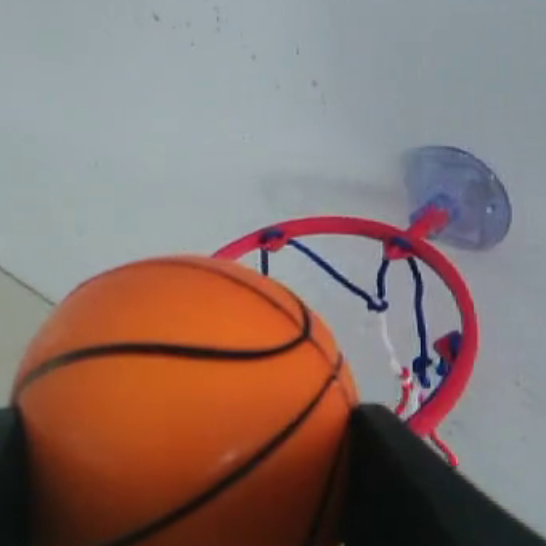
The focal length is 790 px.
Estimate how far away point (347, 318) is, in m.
0.346
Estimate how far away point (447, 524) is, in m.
0.084
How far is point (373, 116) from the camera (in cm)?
28.7
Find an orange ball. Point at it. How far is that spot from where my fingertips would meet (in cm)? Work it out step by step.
Where the fingertips would meet: pixel (185, 462), depth ≈ 12.0 cm
Orange ball: pixel (185, 397), depth ≈ 10.1 cm
Ahead = object depth - fingertip depth = 10.1 - 12.0 = -1.9 cm
Right of the fingertips ≈ 0.0 cm
Down from the fingertips ≈ -1.3 cm
Distance = √(ahead² + right² + down²) = √((-1.9)² + 0.0² + (-1.3)²) = 2.3 cm
